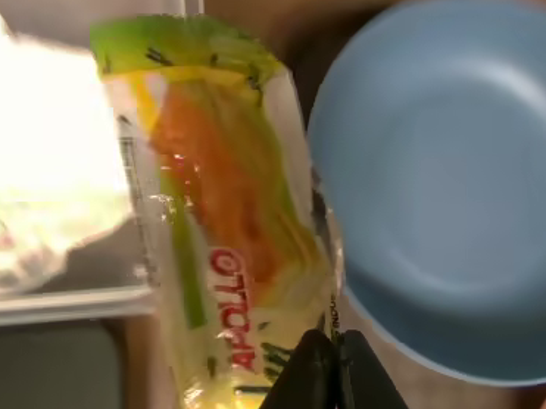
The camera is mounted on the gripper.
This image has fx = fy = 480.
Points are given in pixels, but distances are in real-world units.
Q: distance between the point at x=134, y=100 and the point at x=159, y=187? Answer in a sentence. Measured point to point, the point at x=134, y=100 and the point at x=159, y=187 are 1.9 centimetres apart.
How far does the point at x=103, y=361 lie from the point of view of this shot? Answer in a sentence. The estimated depth of the point at x=103, y=361 from the camera is 25.2 centimetres.
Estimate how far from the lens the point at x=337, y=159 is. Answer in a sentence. The camera is separated from the point at x=337, y=159 by 26.4 centimetres.
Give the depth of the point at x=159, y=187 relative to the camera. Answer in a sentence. The z-distance from the camera to the point at x=159, y=187 is 10.7 centimetres.
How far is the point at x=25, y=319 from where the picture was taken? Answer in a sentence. From the viewpoint of this photo, the point at x=25, y=319 is 25.3 centimetres away.
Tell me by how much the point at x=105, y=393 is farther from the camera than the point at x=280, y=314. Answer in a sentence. The range offset of the point at x=105, y=393 beyond the point at x=280, y=314 is 14.3 centimetres.
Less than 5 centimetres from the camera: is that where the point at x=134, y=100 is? No
